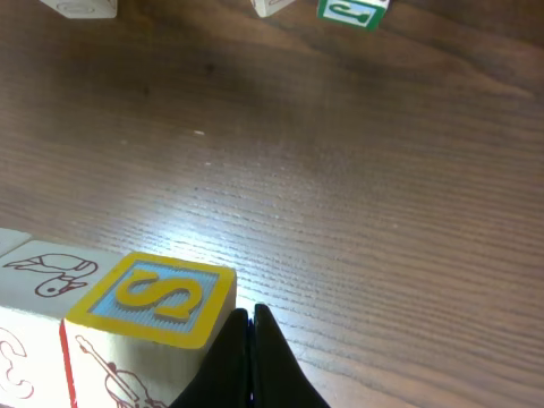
How far away does point 0,129 sit from the point where this was shot, in centimeters? Leave out the unit. 20.2
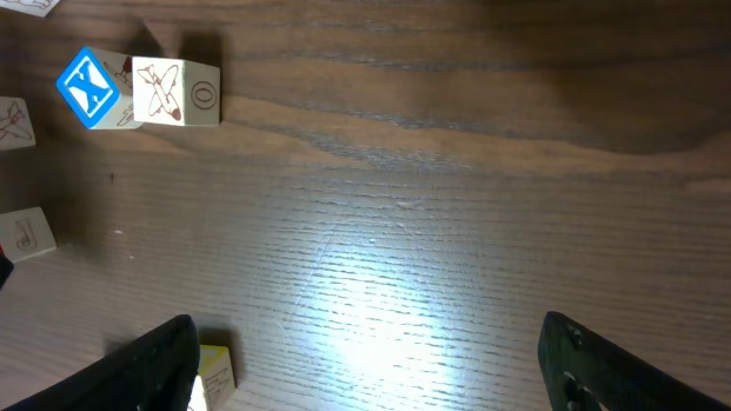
How far away does point 47,50 sit from the point where this was shot, in centimeters? Leave out the unit. 22.4
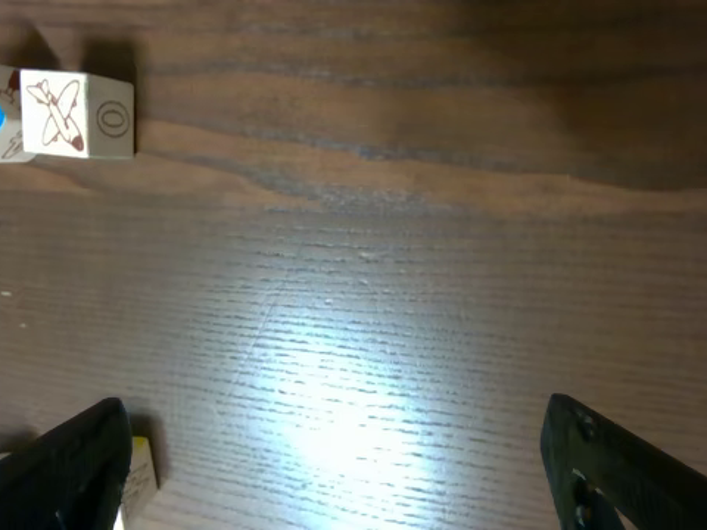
How far away does point 363,192 sit from the point where this was shot, in centimeters? Leave out the unit. 18.6
